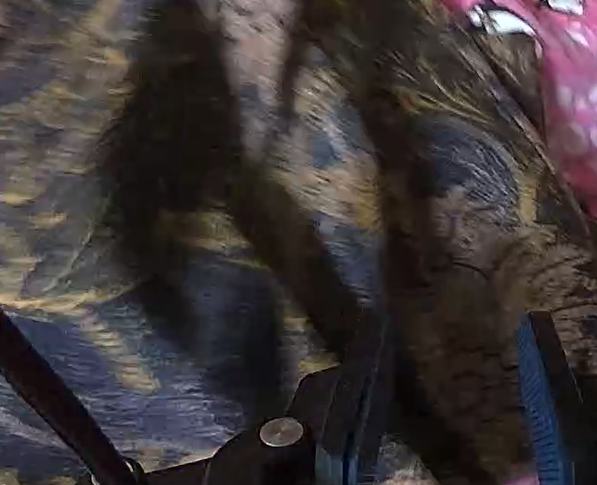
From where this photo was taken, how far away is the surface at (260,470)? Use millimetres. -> 68 mm
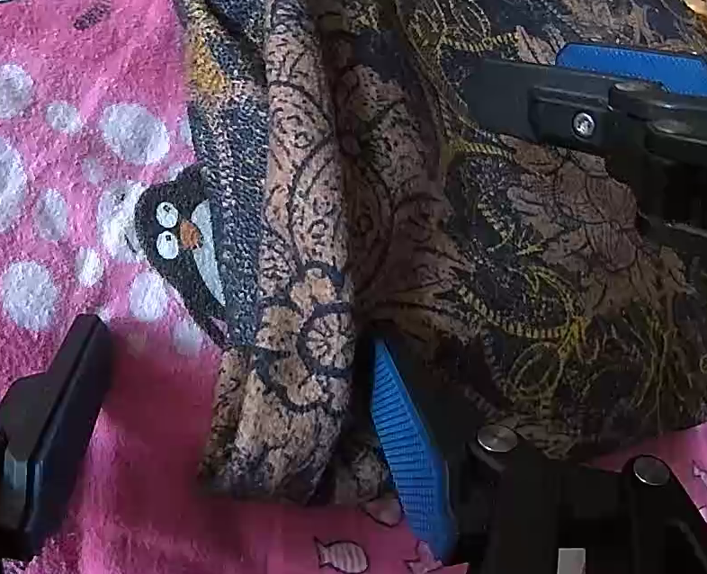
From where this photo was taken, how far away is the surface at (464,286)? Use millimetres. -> 157 mm
